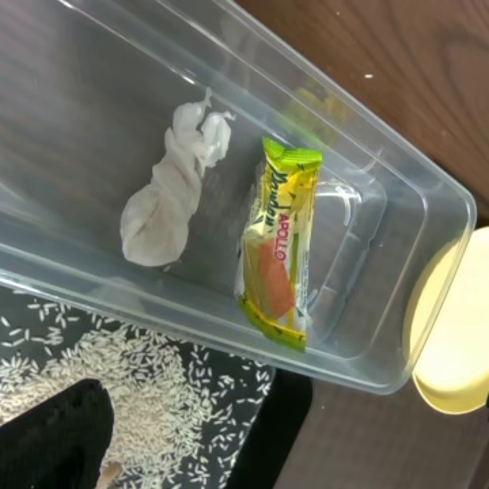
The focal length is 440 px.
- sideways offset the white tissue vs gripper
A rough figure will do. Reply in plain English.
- 7 centimeters to the left or so.
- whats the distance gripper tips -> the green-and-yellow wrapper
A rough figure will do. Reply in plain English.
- About 17 centimeters.
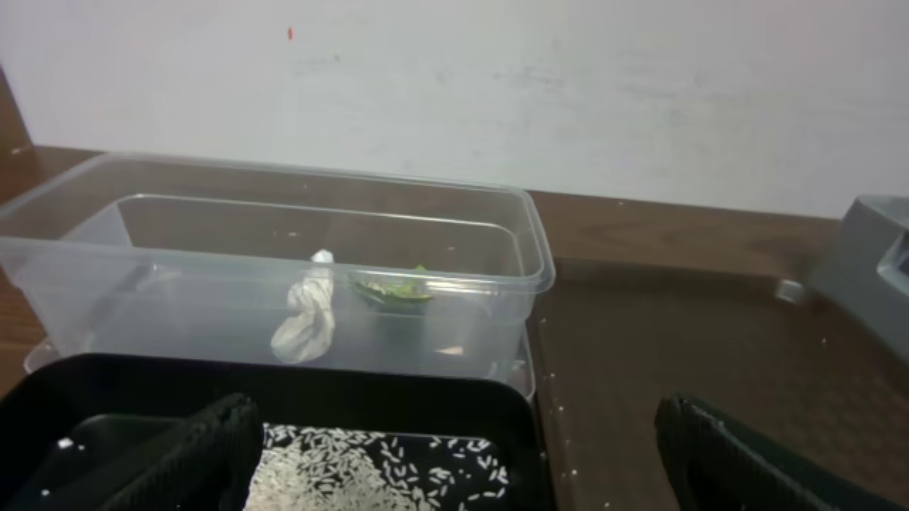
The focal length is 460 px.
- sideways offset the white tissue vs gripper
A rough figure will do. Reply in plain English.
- 9 centimeters to the left or so.
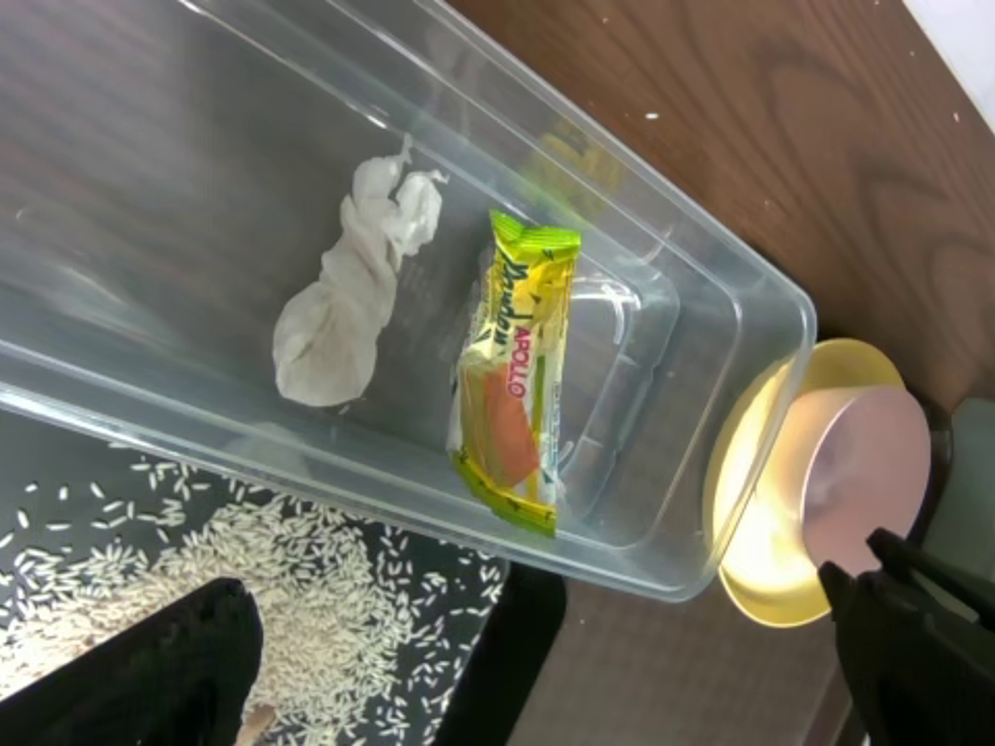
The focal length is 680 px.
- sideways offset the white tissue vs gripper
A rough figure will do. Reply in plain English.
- 7 centimeters to the left or so.
